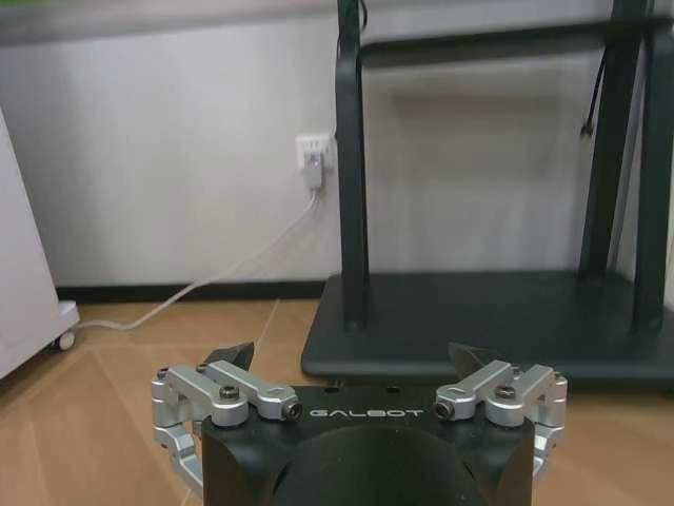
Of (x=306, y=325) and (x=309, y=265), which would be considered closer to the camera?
(x=306, y=325)

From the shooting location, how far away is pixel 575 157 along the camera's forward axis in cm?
96.3

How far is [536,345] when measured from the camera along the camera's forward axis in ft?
2.325

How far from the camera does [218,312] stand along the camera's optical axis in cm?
110.3

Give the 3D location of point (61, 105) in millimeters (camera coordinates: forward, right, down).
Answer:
(1022, -678, -380)

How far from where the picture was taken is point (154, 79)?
3.226 ft

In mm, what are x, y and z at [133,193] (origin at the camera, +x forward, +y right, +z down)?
(1083, -526, -169)

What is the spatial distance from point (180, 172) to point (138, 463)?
2.266ft

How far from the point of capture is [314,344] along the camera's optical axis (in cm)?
75.4

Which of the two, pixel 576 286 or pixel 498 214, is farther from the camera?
pixel 498 214

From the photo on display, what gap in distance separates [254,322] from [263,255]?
18.3 cm

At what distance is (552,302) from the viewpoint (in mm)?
851

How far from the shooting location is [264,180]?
1.042 m

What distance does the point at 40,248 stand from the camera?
862 millimetres

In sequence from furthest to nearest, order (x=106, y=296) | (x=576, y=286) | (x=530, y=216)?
(x=106, y=296) > (x=530, y=216) > (x=576, y=286)

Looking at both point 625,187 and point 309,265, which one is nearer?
point 625,187

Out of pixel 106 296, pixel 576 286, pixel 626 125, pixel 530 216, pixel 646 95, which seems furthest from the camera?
pixel 106 296

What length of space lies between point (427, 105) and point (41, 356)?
105.9 cm

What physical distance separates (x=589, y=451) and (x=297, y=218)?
2.505 ft

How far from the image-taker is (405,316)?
0.831 metres

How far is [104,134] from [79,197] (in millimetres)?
194

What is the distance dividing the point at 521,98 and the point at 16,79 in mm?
1218

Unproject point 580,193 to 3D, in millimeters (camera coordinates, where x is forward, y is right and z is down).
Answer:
(988, 601, -155)
